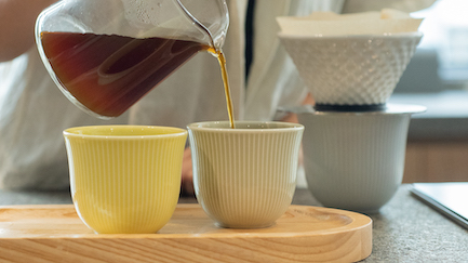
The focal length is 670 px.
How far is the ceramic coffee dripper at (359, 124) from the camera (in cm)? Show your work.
Endpoints: (353, 13), (354, 211)
Real size ≈ 25.1 cm
Size in pixels = √((354 − 353)² + (211 − 13)²) = 198 px
Distance from the camera = focal length × real size ÷ size in pixels = 670 × 25.1 ÷ 198 = 84.9 cm
